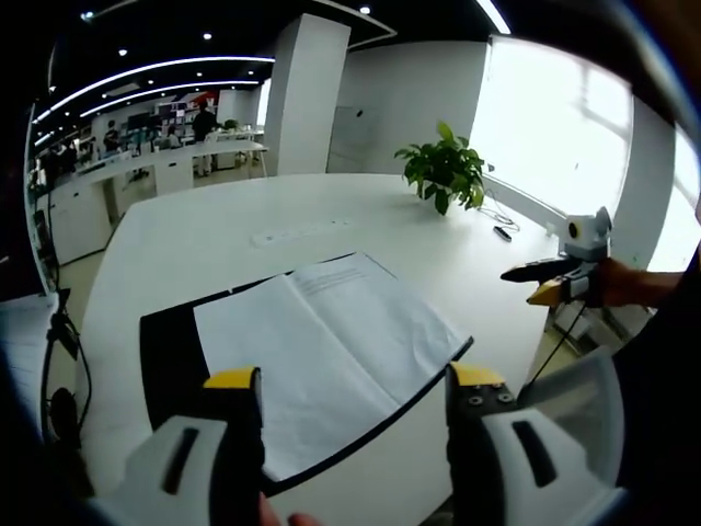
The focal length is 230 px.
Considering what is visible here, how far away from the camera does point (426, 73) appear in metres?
2.033

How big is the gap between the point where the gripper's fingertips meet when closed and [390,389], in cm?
18.0

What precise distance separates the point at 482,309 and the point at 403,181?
3.637ft

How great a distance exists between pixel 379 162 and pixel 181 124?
13.351ft

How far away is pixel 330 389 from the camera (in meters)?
0.250

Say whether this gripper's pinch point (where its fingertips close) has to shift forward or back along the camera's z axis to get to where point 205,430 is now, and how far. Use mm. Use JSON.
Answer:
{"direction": "back", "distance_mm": 70}

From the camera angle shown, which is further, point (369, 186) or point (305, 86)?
point (305, 86)

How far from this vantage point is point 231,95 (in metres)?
4.743

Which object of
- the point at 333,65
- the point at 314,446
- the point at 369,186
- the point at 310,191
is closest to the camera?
the point at 314,446

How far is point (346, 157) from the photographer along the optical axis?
3.403 meters

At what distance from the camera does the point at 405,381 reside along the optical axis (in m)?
0.269

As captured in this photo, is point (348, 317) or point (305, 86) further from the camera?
point (305, 86)

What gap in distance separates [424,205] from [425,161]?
0.597ft

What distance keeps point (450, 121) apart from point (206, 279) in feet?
9.039

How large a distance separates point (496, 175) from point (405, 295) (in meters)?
2.306

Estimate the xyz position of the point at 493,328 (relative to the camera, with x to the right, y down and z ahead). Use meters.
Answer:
(0.279, 0.129, 0.385)

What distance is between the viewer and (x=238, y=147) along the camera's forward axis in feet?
6.633

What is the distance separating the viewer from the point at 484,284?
513 millimetres

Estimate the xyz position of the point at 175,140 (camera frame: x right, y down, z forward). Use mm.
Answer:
(-3146, -2175, 2740)

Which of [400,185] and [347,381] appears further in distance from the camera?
[400,185]

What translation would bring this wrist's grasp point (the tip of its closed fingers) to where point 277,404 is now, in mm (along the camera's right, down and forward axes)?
(-91, 106, 106)

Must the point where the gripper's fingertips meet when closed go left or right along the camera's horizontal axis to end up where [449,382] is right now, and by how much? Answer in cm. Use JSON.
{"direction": "right", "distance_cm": 4.3}

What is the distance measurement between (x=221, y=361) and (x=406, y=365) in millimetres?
253

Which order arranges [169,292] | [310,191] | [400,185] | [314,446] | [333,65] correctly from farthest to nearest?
1. [333,65]
2. [400,185]
3. [310,191]
4. [169,292]
5. [314,446]

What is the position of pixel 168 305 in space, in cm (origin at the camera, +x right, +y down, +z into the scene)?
(-32.1, 7.2, 30.0)

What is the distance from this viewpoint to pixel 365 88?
8.920ft

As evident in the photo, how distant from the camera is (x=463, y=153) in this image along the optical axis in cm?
76.0
